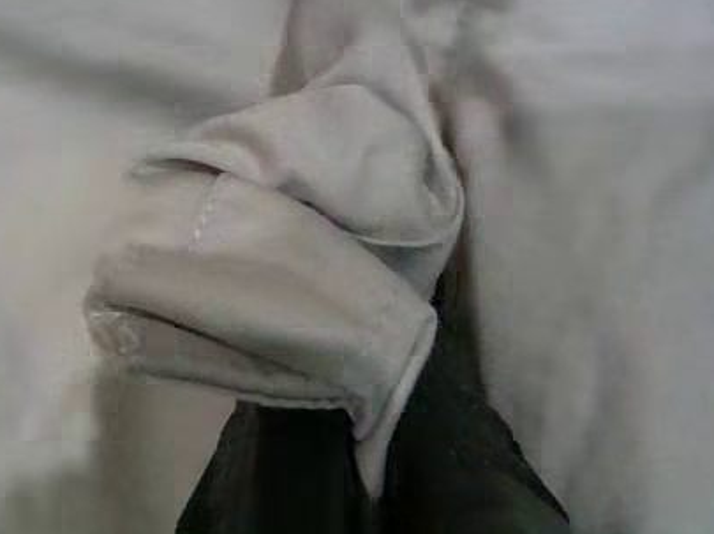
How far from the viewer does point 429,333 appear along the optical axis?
0.068 meters

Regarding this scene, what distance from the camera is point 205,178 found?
88mm

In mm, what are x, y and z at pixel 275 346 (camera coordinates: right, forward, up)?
(-7, 63, -7)

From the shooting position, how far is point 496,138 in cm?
9.9

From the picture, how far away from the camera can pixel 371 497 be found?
0.061 m

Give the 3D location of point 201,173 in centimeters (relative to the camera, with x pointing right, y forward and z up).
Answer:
(-2.0, 8.9, 1.2)

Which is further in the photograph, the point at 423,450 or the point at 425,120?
the point at 425,120

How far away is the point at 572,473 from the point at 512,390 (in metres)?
0.011

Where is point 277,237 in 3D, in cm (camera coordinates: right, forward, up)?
(-0.8, 7.1, 0.3)

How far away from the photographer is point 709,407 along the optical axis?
7.9 cm

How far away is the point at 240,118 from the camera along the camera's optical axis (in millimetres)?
84

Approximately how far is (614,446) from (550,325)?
0.015 metres

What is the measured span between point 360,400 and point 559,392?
2.7cm

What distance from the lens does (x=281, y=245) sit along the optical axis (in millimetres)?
70

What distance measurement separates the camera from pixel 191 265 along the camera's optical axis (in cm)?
6.6

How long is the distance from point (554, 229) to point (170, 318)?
0.164 feet

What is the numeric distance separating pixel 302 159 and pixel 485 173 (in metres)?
0.027

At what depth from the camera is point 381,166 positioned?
88 millimetres
